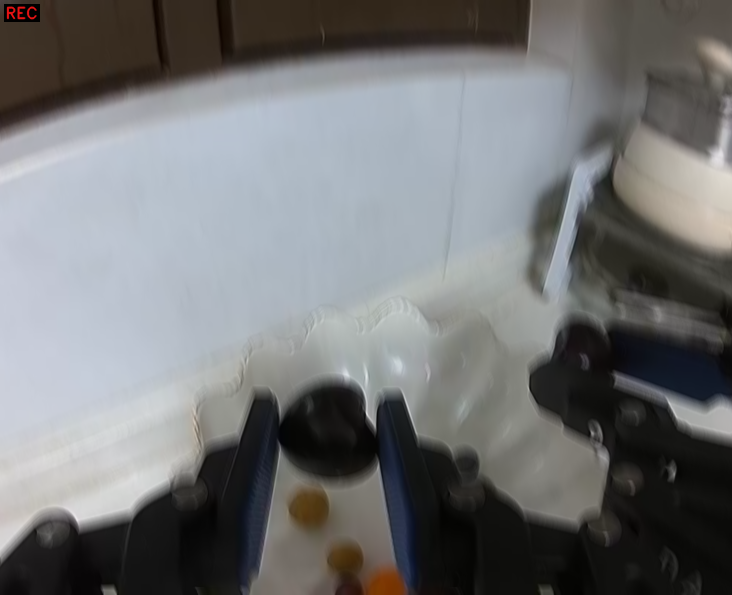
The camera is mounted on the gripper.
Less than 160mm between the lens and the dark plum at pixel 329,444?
yes

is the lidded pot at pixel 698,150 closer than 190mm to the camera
no

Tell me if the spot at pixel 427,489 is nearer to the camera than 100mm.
yes

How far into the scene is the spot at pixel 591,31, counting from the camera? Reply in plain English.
I'd estimate 412mm.

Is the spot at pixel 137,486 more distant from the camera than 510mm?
no

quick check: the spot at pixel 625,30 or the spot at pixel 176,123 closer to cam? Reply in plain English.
That's the spot at pixel 176,123.

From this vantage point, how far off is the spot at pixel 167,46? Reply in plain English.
256mm, roughly.

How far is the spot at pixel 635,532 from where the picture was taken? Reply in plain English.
I'd estimate 68mm.

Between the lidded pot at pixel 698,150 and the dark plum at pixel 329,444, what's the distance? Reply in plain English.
The distance is about 410mm.

